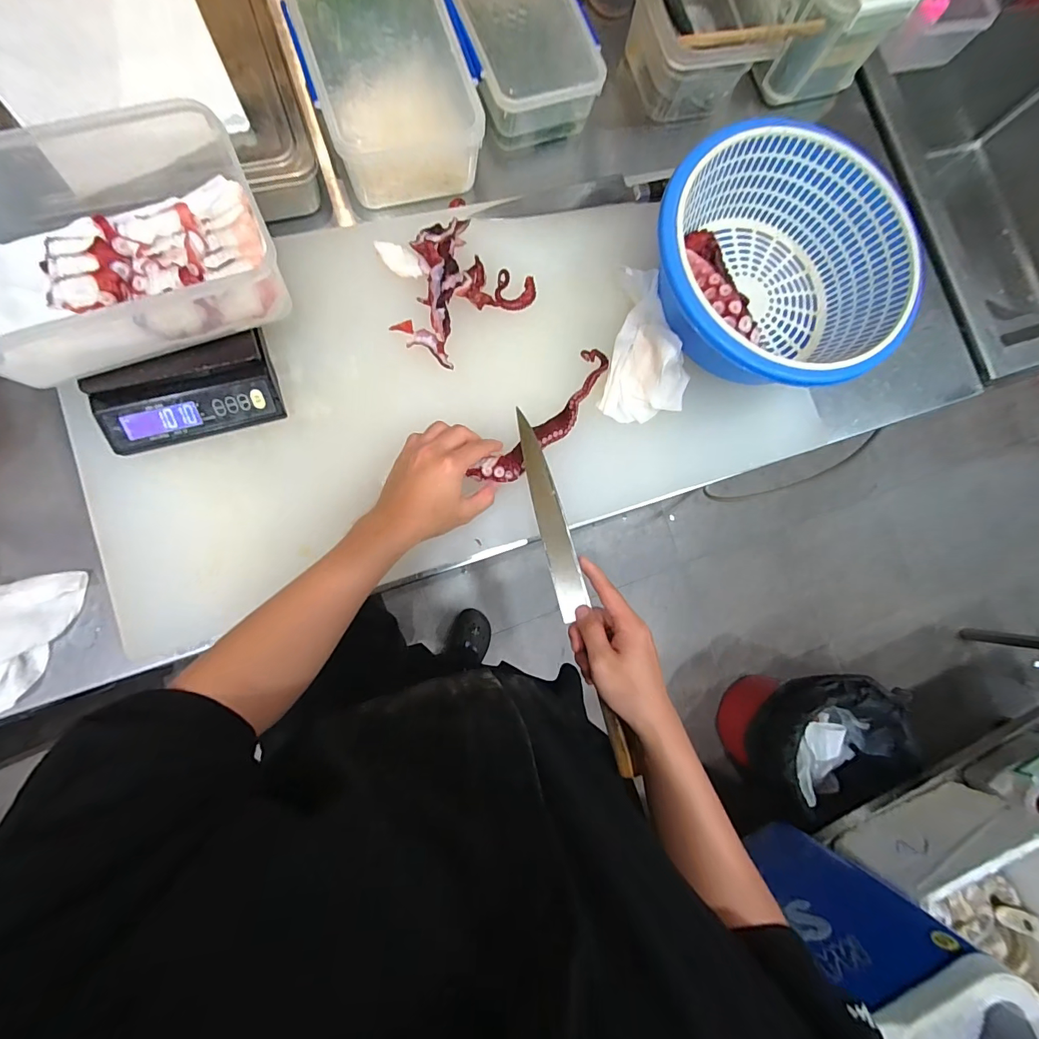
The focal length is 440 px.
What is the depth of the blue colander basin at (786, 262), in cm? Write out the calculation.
Opposite edges: (790, 119), (790, 386)
True span parallel to the image plane ≈ 29.4 cm
Apparent span = 386 − 119 = 267 px
Depth = focal length × true span ÷ apparent span = 440 × 29.4 ÷ 267 = 48.4 cm
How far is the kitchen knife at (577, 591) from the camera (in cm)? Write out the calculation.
Opposite edges: (517, 411), (633, 778)
True span parallel to the image plane ≈ 38.2 cm
Apparent span = √((633 − 517)² + (778 − 411)²) = 385 px
Depth = focal length × true span ÷ apparent span = 440 × 38.2 ÷ 385 = 43.7 cm
